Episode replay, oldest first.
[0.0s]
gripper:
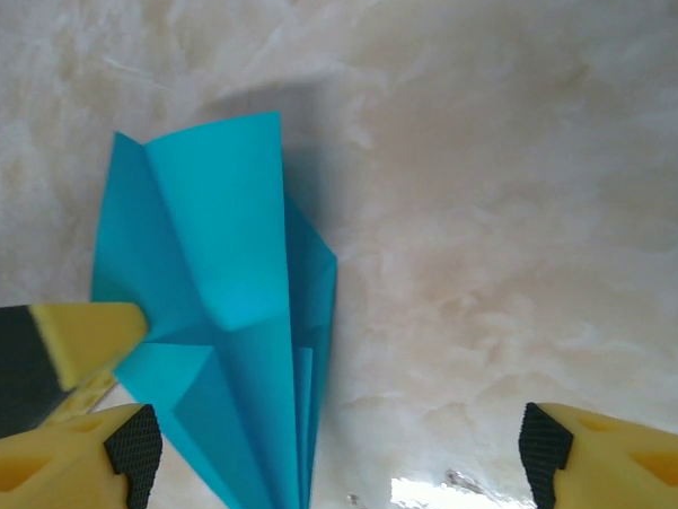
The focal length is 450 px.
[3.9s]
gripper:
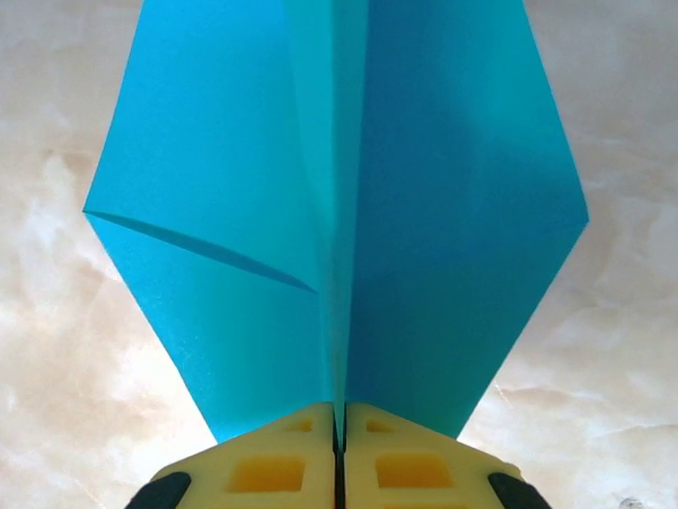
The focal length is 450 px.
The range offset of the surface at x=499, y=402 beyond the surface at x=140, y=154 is 5.3 cm.
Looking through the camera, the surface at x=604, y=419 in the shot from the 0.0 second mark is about 8.0 cm away.
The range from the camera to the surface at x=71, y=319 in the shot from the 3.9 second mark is 15.3 cm.
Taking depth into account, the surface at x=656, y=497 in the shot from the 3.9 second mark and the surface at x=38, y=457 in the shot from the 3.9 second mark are 21.1 cm apart.
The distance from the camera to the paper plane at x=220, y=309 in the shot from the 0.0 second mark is 19.3 cm.
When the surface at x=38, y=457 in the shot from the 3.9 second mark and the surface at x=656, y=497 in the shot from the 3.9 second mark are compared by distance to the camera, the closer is the surface at x=656, y=497 in the shot from the 3.9 second mark.
